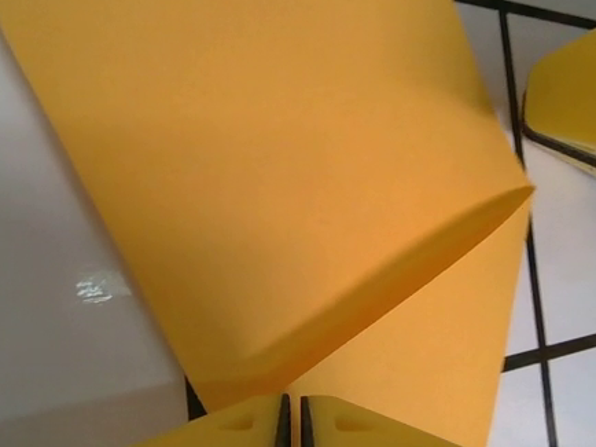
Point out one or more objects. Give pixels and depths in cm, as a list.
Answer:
- paper (250, 121): 11.2 cm

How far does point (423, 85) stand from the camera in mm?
138

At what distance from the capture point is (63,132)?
0.09 m

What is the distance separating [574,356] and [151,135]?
0.13 m

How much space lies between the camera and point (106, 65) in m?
0.10

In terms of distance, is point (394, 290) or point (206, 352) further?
point (394, 290)

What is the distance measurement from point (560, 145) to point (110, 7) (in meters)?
0.12

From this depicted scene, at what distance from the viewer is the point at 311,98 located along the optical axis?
0.12 metres

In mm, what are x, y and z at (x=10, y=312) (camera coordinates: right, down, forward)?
(-47, 15, 88)

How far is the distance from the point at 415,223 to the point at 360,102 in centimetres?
3.2

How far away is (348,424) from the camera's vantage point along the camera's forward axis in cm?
7.9

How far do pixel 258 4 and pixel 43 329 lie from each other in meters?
0.08

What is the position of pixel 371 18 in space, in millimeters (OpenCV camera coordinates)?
(18, -50, 132)

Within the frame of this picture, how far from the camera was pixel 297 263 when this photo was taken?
0.377ft

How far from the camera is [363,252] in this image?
0.12 m

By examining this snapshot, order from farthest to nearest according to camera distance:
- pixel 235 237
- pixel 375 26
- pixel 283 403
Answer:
pixel 375 26
pixel 235 237
pixel 283 403

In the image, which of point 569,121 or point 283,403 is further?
point 569,121

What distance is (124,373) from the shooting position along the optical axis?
0.10m
